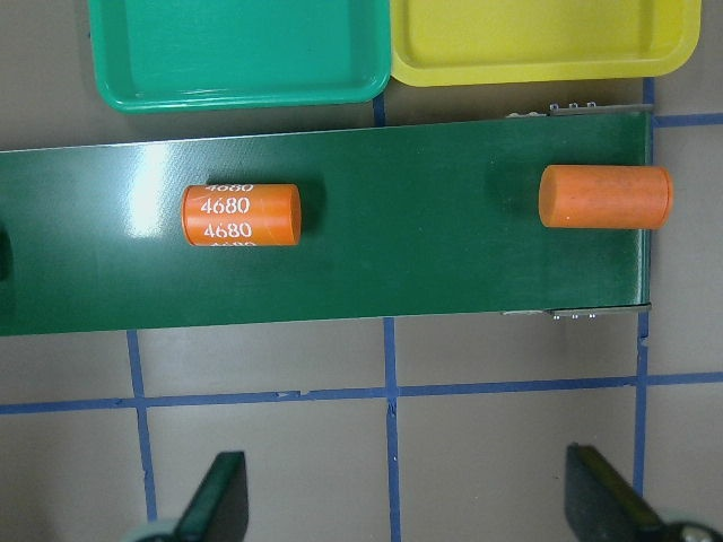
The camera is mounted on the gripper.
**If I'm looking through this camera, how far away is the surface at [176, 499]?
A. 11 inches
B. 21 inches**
B. 21 inches

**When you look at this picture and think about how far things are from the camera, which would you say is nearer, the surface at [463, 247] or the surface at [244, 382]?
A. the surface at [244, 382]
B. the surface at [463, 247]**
B. the surface at [463, 247]

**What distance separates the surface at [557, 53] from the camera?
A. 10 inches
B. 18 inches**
B. 18 inches

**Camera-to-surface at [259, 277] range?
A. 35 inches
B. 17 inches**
B. 17 inches

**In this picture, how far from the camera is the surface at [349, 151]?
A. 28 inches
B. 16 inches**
B. 16 inches

